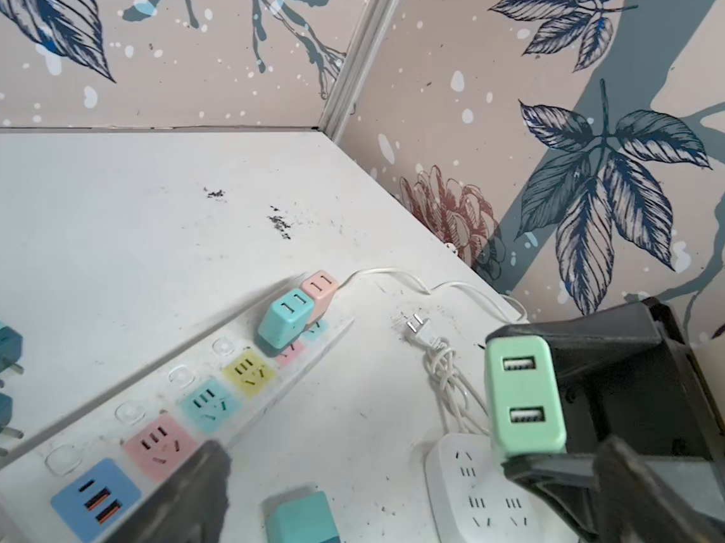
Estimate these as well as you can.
Which way in the image would the teal plug at [304, 536] need to slide to cover the white power strip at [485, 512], right or left? Right.
To push the white power strip off the farther of the photo's left and right edges, which side of it do I poke, right or left? Right.
